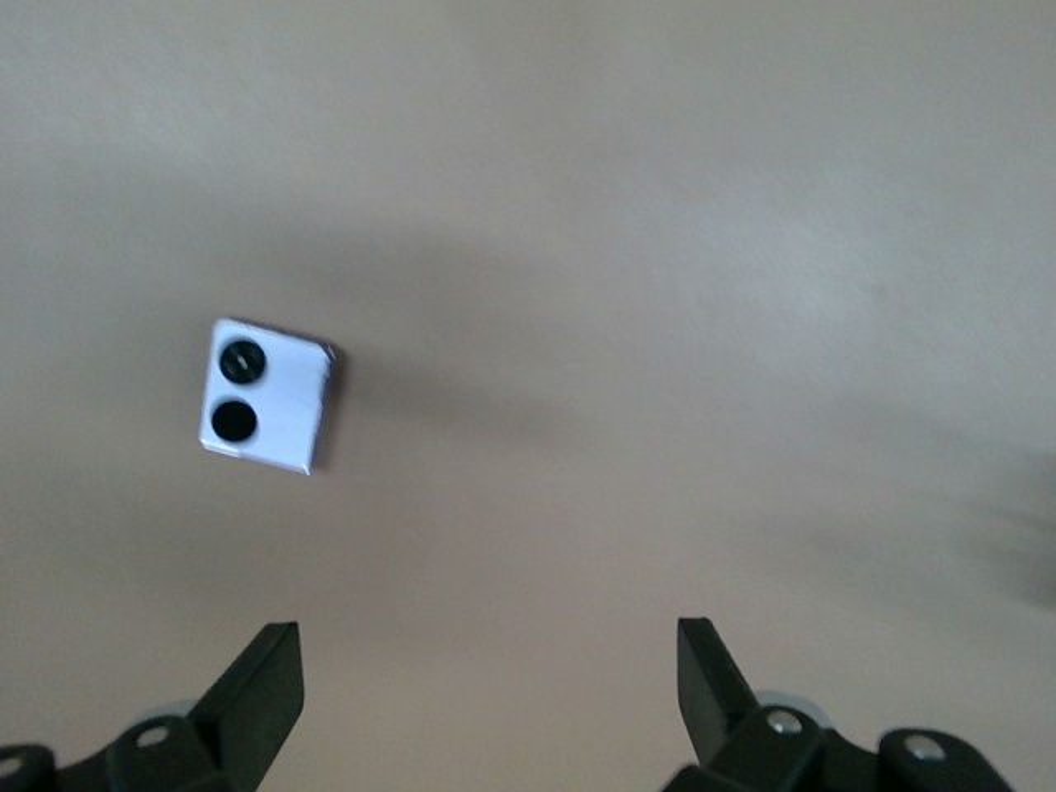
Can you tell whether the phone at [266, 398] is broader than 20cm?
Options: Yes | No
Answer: No
